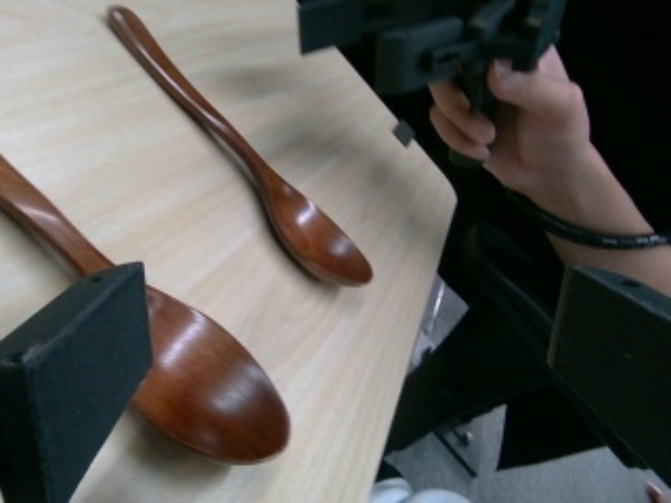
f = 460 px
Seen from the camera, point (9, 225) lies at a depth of 13.2 centimeters.
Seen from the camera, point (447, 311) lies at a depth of 152.8 centimeters.
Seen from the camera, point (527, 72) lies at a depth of 21.0 centimeters.
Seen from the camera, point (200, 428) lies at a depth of 12.7 centimeters.
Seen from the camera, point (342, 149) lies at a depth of 32.9 centimeters.
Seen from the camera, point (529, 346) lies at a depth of 37.9 centimeters.
